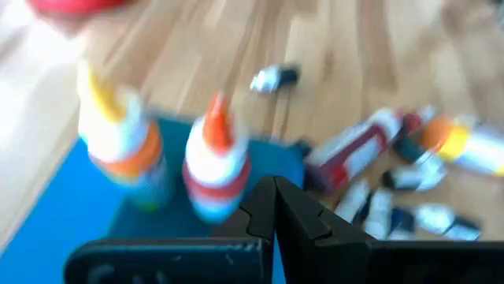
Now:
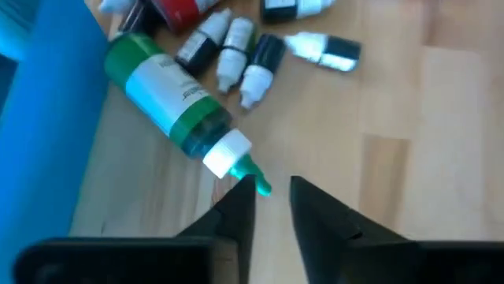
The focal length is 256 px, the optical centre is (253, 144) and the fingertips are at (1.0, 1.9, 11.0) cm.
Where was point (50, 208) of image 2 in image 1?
out of view
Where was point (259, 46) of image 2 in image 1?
[395, 216]
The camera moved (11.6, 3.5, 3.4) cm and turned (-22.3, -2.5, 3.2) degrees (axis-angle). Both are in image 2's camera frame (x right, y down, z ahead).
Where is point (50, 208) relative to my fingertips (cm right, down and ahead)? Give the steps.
In image 1: out of view, so can't triangulate
Depth ≈ 13.6 cm
Right of the camera ≈ -11.0 cm
Down from the camera ≈ 3.5 cm
From the fingertips = (right, down, depth) - fingertips = (-11.0, 3.5, 13.6) - (1.0, 1.9, 11.0) = (-12.0, 1.6, 2.6) cm
Between the fingers? no
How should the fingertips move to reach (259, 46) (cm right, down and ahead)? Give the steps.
In image 1: (395, 216)
Lens distortion: small
Without the rotation = (395, 216) rotated by (22.3, 2.5, -3.2) degrees = (407, 107)
Parallax in x = 407 - 259 = 148 px
Pixels from centre = 407 - 253 = 154 px
Depth = (focal length × move right - pixels from centre × move ahead) / parallax = (256 × 11.6 - 154 × 3.4) / 148 = (2969.6 - 523.6) / 148 = 2446 / 148 = 16.5 cm
Right of the camera = (x - centre x) × depth / focal length = (259 - 253) × 16.5 / 256 = 0.4 cm
Down from the camera = (y - centre y) × depth / focal length = (46 - 144) × 16.5 / 256 = -6.3 cm
From the fingertips = (right, down, depth) - fingertips = (0.4, -6.3, 16.5) - (1.0, 1.9, 11.0) = (-0.6, -8.2, 5.5) cm
Between the fingers? no
